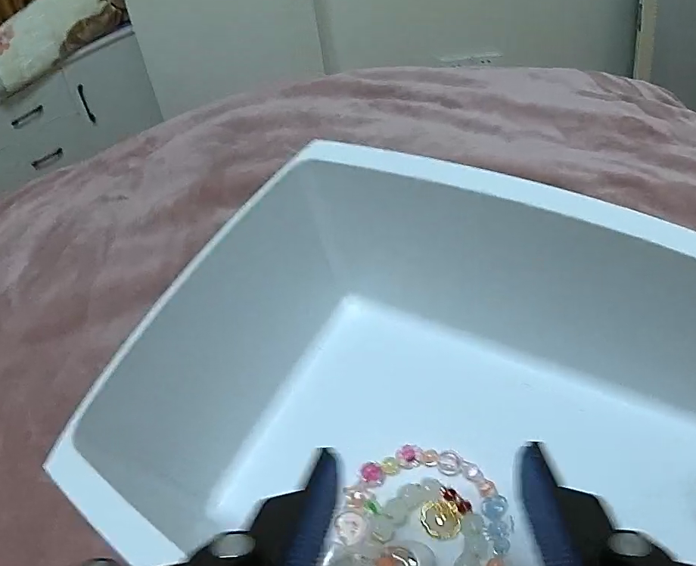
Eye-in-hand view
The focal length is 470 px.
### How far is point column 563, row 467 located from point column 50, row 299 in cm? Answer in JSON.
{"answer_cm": 38.6}

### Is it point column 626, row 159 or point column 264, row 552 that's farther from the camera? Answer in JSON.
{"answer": "point column 626, row 159"}

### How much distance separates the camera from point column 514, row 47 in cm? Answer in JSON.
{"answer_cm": 106.5}

